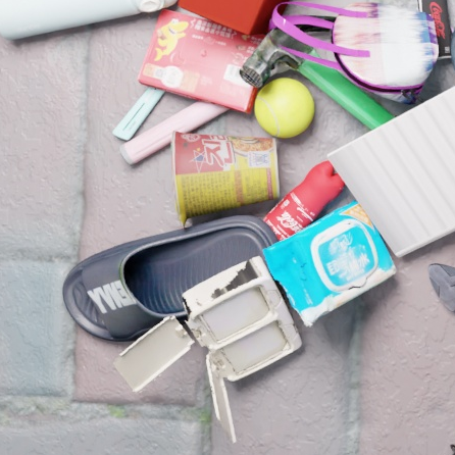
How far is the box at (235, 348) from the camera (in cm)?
96.7
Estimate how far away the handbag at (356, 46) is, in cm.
97.3
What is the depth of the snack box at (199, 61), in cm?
104.1
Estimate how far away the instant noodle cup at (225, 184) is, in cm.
102.2
